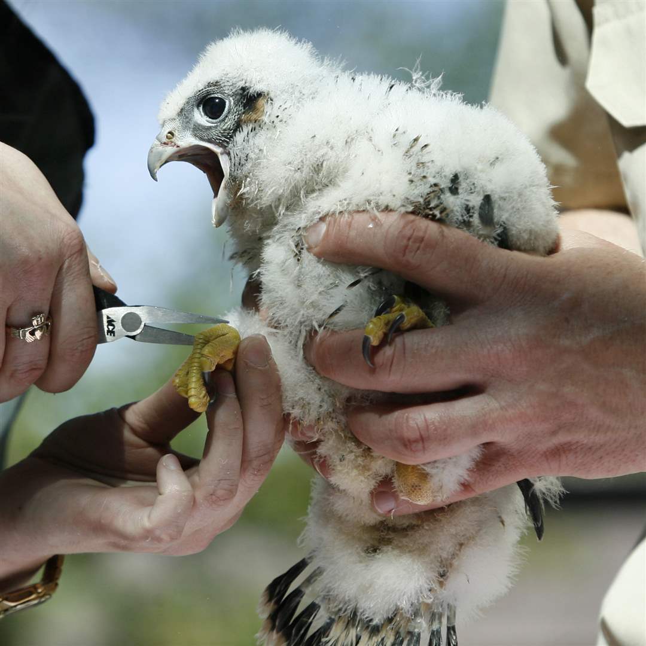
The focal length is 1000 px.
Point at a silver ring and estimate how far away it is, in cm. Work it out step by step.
Position in the image: (33, 329)
Endpoints: (9, 336), (51, 322)
Span in the image = √((51 − 9)² + (336 − 322)²) = 44 px
True span ≈ 1.7 cm
Distance = focal length × true span / span in the image = 1000 × 1.7 / 44 = 38.6 cm
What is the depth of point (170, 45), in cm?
46.0
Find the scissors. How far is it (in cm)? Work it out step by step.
Position in the image: (140, 322)
Endpoints: (96, 315), (228, 322)
Span in the image = √((228 − 96)² + (322 − 315)²) = 132 px
True span ≈ 5.5 cm
Distance = focal length × true span / span in the image = 1000 × 5.5 / 132 = 41.7 cm
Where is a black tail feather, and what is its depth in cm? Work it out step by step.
Position in the image: (532, 505)
Endpoints: (525, 478), (542, 538)
Span in the image = √((542 − 525)² + (538 − 478)²) = 62 px
True span ≈ 2.8 cm
Distance = focal length × true span / span in the image = 1000 × 2.8 / 62 = 45.2 cm
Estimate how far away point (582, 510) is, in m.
0.534
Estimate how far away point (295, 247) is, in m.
0.413
